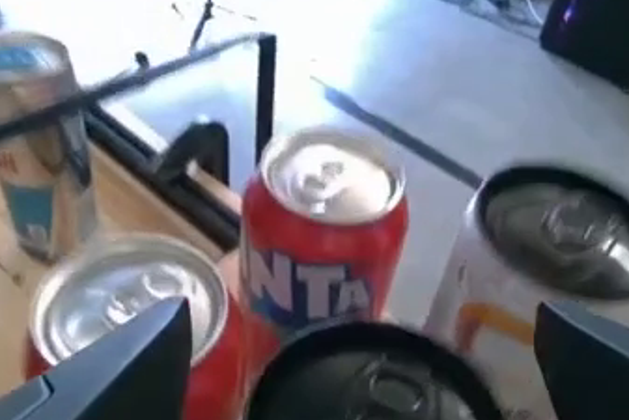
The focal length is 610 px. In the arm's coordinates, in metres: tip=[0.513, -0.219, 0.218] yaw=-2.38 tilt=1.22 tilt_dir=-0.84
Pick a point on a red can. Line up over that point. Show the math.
Red can: pixel (323, 196)
Spot straight below the gripper: (360, 392)
Error right in the image ≈ -0.005 m
Error up in the image ≈ 0.099 m
Image right, in the arm's axes = (cos(yaw), sin(yaw)) = (cos(-2.38), sin(-2.38)) = (-0.724, -0.690)
Image up, in the arm's axes = (-sin(yaw), cos(yaw)) = (0.690, -0.724)
Move = error right · image right + error up · image up = -0.005 · (-0.724, -0.690) + 0.099 · (0.690, -0.724) = (0.072, -0.068) m
Goal = tip + move = (0.513, -0.219) + (0.072, -0.068) = (0.585, -0.287) m
Distance to move = √(0.072² + (-0.068)²) = 0.099 m
Lined up already (within 0.02 m)? 0.099 ≥ 0.02, so no
